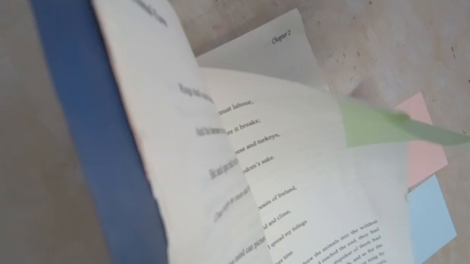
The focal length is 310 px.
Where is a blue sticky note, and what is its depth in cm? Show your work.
Pixel: (434, 231)
Endpoints: (414, 188), (436, 251)
Size in pixels = sqrt((436 - 414)^2 + (251 - 188)^2) = 67 px
True size: about 5.3 cm
Distance = focal length * true size / size in pixels = 310 * 5.3 / 67 = 24.5 cm
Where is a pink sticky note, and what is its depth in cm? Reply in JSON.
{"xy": [428, 160], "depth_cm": 25.1}
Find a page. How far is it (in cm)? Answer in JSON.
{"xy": [329, 192], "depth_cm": 19.0}
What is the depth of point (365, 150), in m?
0.214
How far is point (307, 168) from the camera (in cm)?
18.3
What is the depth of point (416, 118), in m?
0.248
